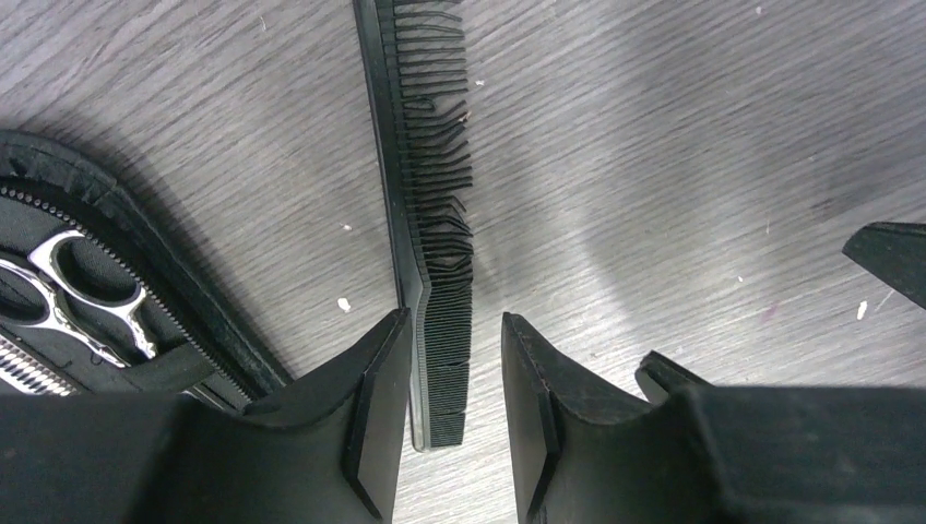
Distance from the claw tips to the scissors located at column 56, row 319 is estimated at 12cm.
